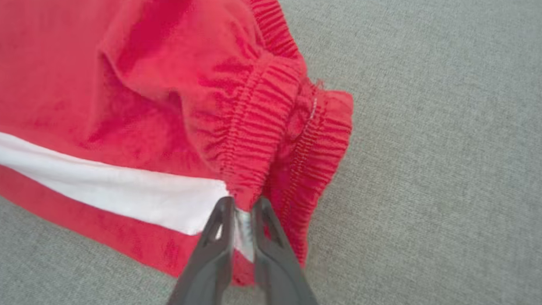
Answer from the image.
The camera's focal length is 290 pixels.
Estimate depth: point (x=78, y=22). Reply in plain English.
I'd say 123 millimeters.

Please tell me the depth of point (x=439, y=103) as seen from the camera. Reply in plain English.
Roughly 161 millimeters.

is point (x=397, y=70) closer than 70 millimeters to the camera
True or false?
False.

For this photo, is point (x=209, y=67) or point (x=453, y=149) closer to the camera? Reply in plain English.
That's point (x=209, y=67).

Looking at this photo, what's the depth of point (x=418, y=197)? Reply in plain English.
Around 133 millimeters.

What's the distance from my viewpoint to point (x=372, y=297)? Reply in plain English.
Depth: 114 millimeters.

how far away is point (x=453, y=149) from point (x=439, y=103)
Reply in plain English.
About 29 millimeters apart.

